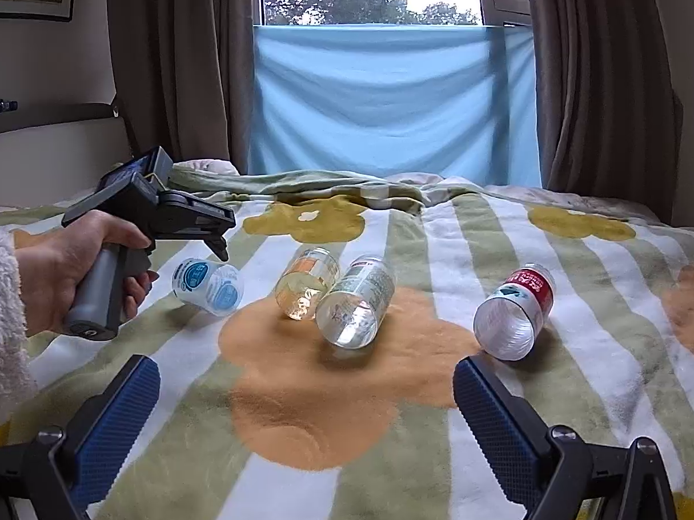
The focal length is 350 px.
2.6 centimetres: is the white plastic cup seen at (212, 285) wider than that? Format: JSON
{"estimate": true}
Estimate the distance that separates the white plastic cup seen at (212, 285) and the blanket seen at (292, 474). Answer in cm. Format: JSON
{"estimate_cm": 23.5}
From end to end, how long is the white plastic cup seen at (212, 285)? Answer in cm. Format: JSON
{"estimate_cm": 8.9}
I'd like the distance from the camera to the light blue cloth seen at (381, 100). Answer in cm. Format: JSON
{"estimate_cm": 114.4}
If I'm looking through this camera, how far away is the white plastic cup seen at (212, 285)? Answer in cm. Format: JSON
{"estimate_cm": 38.5}
